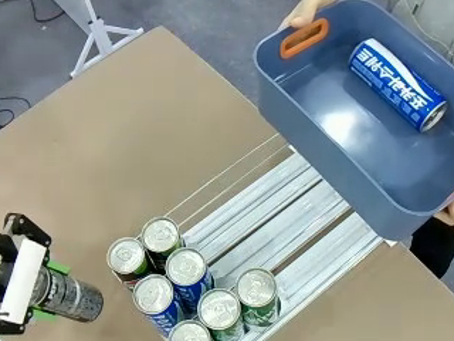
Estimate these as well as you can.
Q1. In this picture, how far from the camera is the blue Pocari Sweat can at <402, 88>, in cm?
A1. 62

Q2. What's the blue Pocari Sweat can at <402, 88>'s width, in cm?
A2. 5

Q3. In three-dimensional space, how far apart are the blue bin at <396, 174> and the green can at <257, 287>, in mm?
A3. 225

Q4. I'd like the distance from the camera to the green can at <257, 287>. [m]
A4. 0.62

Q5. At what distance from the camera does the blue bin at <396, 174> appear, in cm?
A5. 63

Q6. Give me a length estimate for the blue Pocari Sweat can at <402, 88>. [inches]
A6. 6

